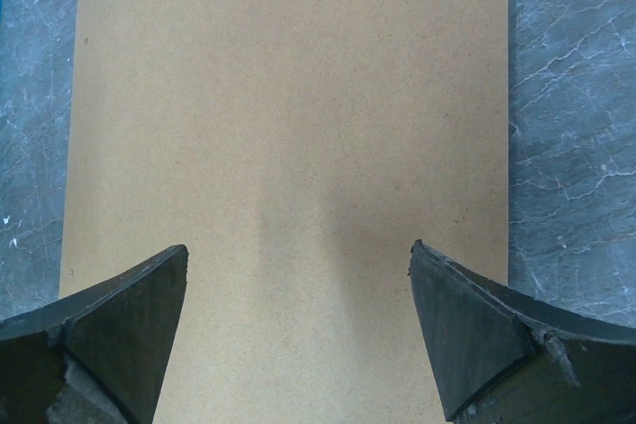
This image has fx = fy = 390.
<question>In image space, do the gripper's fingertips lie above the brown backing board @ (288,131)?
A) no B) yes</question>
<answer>A)</answer>
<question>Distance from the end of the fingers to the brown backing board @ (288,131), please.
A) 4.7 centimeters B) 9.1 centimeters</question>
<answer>B)</answer>
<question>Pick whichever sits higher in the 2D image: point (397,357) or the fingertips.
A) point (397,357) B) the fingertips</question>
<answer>B)</answer>
